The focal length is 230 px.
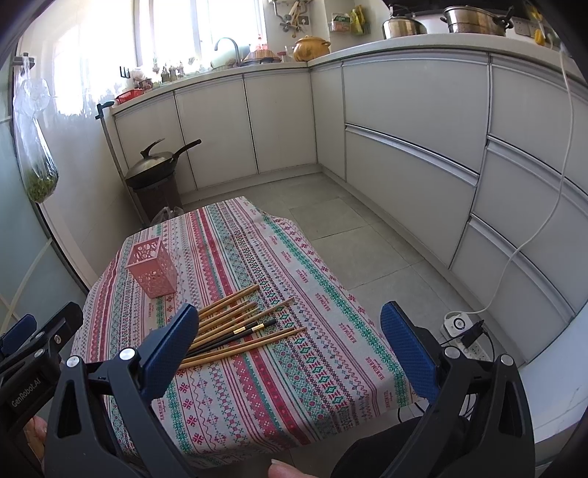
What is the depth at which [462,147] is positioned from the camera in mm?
425

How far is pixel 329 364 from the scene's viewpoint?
0.28 m

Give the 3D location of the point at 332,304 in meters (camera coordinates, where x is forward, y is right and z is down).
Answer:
(0.362, 0.069, 0.102)

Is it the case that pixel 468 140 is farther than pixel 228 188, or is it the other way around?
pixel 228 188

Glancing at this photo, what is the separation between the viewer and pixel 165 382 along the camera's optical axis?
6.8cm

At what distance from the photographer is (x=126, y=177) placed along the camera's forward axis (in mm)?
865

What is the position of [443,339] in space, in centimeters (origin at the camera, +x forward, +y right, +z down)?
(50.1, 44.2, 27.7)

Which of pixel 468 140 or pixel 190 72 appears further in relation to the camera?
pixel 190 72

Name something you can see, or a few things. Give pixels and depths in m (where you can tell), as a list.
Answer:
- chopsticks (238, 327): 0.342 m
- holder (152, 267): 0.369 m
- power strip (476, 352)

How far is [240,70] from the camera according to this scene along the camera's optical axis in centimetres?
97.2

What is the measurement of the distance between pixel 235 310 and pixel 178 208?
88.2 cm

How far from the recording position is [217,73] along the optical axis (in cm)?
94.4

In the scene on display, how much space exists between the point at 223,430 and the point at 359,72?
1.11m

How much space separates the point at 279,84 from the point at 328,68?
324 millimetres

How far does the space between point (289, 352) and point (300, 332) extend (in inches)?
1.52

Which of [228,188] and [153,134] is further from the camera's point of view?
[228,188]

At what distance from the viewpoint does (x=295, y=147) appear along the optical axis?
1359mm

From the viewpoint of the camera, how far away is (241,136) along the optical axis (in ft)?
3.98
